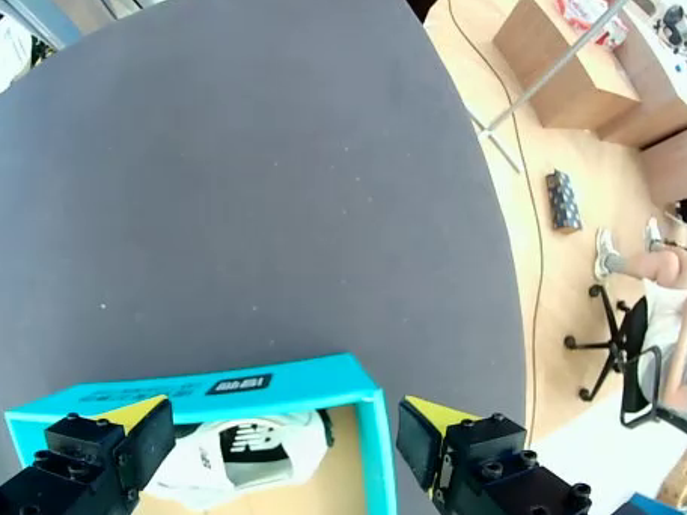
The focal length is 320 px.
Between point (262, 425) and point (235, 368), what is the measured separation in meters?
0.08

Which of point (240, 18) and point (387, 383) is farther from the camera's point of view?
point (240, 18)

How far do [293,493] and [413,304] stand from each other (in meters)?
0.27

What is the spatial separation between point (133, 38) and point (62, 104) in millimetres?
167

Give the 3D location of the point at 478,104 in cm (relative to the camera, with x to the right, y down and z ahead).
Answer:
(64.9, -70.4, 126.7)

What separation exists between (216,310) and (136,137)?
261 mm

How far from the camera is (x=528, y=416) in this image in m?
1.13

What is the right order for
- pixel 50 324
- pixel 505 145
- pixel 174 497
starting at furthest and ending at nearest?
pixel 505 145, pixel 50 324, pixel 174 497

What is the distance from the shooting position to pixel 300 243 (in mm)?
346

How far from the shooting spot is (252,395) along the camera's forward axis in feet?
0.72

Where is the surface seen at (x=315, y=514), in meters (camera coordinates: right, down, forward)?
(-0.019, 0.319, 0.303)

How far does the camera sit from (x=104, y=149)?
33.2 cm

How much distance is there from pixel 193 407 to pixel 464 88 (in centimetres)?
156.8

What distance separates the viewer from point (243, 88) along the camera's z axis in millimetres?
364

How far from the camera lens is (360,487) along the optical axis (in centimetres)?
31.6

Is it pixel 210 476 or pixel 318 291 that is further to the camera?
pixel 318 291

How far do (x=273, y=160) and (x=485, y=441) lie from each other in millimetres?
351

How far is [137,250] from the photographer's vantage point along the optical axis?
0.32m

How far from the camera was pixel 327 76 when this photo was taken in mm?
379

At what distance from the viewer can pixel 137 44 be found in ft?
1.17

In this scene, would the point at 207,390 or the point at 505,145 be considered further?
the point at 505,145

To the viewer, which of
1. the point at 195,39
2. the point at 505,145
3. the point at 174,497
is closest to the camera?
the point at 174,497

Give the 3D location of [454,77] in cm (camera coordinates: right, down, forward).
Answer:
(55.4, -84.3, 127.2)
